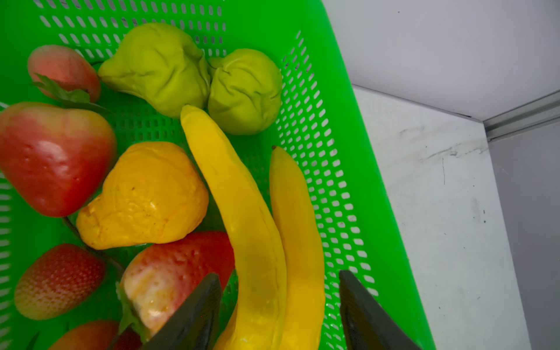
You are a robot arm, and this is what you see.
- I need the approach-axis distance from the fingertips to the banana at [292, 208]. Give it in mm. Leave out the unit.
= 57
- What's the horizontal offset of the long red strawberry at [63, 277] from the tool tip in this view (mm)?
= 130 to the left
- Would a move to the left bring the gripper in line with the banana at [292, 208]? (Y/N)
= N
- How far must you still advance to be level with the long red strawberry at [63, 277] (mm)? Leave out the unit.
= 19
